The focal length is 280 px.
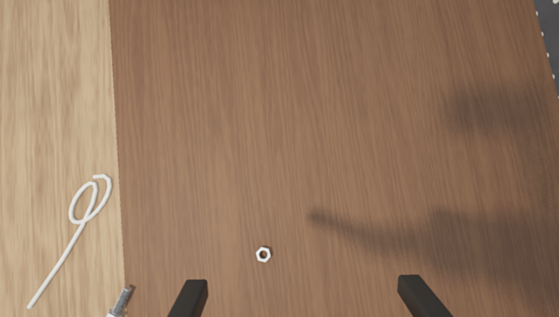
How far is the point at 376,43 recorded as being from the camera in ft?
1.024

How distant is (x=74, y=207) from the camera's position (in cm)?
29.2

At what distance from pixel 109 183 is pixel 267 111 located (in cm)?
18.4

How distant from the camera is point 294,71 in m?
0.309

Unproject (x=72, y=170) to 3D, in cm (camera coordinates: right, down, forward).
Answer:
(-22.3, 1.3, 29.9)

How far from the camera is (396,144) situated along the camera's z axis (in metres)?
0.297

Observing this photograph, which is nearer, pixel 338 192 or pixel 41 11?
pixel 338 192

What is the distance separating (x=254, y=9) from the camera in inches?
12.60

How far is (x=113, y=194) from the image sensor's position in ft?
0.967

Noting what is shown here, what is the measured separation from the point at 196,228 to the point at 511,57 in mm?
391

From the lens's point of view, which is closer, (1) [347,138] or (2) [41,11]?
(1) [347,138]

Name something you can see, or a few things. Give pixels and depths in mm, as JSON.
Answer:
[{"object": "bolt", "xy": [119, 304], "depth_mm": 271}, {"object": "nut", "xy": [260, 257], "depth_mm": 279}]

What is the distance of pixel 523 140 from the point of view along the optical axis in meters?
0.295

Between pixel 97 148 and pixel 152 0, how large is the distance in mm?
182

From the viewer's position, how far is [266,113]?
30.4 cm

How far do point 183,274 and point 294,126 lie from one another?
19.2cm

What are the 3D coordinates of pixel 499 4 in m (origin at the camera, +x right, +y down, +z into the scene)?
(0.250, -0.175, 0.316)
